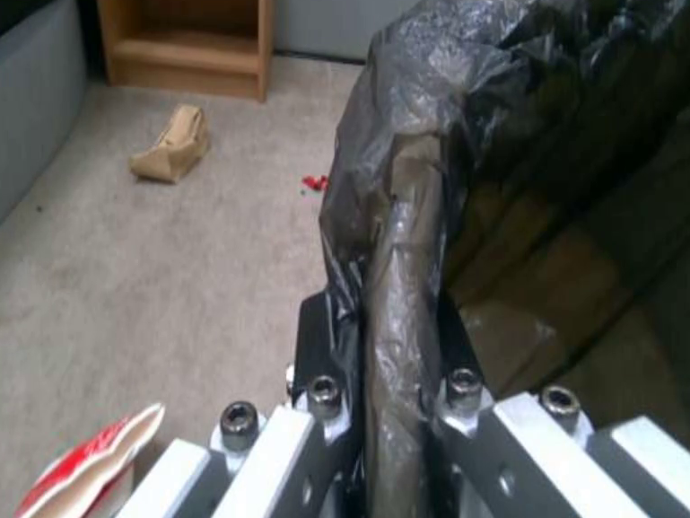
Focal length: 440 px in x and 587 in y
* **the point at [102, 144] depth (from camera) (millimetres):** 912
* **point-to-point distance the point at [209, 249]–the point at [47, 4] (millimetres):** 518
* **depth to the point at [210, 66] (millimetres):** 1130
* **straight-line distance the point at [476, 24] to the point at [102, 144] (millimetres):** 951
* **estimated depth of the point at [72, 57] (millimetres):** 928
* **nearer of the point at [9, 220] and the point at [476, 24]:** point at [476, 24]
